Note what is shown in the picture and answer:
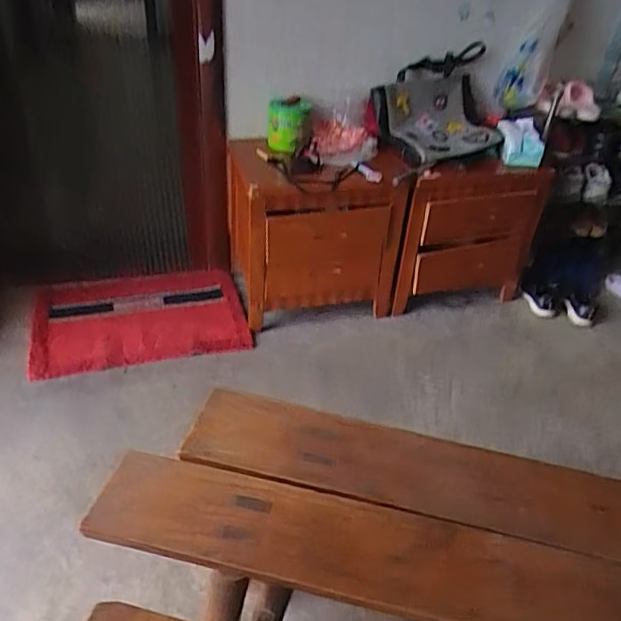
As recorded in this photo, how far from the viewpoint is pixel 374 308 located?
6.361ft

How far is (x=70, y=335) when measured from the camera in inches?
70.78

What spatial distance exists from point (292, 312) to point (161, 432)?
594 mm

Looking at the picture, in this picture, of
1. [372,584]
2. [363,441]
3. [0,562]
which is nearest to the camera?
[372,584]

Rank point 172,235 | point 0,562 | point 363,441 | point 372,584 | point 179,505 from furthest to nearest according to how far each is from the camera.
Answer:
point 172,235, point 0,562, point 363,441, point 179,505, point 372,584

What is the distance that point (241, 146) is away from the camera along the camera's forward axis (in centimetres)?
187.2

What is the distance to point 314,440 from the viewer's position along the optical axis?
81.9 cm

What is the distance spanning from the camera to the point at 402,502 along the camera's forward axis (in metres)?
0.758

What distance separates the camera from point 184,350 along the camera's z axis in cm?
176.4

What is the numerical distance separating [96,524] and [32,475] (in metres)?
0.755

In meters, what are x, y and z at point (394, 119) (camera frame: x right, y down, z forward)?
(0.292, -0.663, 1.933)

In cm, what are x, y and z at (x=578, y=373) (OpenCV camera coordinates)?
(83.3, 19.5, 172.7)

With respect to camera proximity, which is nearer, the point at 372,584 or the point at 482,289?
the point at 372,584

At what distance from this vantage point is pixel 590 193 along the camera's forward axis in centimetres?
205.8

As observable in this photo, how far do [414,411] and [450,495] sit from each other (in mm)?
842

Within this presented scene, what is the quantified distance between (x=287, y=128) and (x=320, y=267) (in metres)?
0.462

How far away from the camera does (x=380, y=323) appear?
1.977 m

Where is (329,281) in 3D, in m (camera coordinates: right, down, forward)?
(0.061, -0.093, 1.786)

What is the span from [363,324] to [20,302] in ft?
3.819

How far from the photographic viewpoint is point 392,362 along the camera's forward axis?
67.82 inches

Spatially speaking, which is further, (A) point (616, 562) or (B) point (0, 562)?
(B) point (0, 562)

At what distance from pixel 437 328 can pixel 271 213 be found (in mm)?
756

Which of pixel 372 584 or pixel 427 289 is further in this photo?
pixel 427 289
